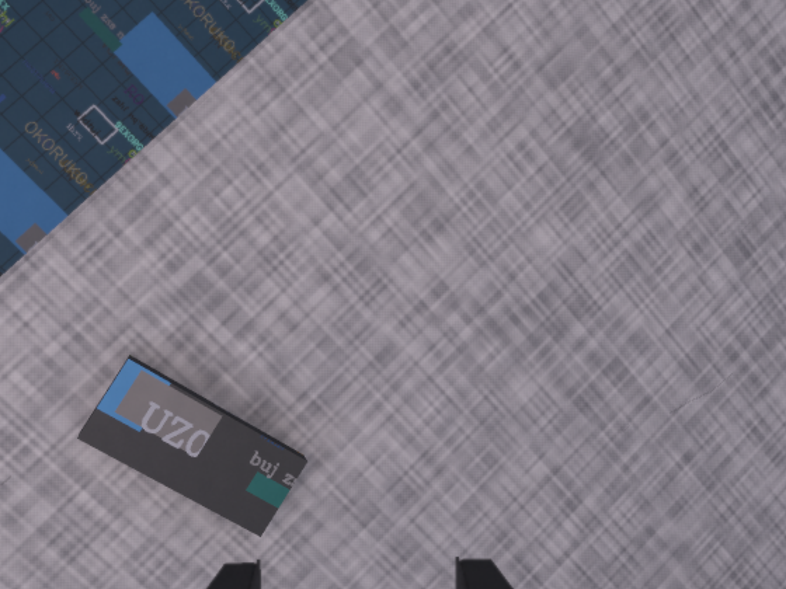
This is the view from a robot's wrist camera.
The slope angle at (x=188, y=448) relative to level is 0°.
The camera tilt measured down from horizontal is 74°.
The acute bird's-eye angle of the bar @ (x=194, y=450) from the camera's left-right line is 33°.
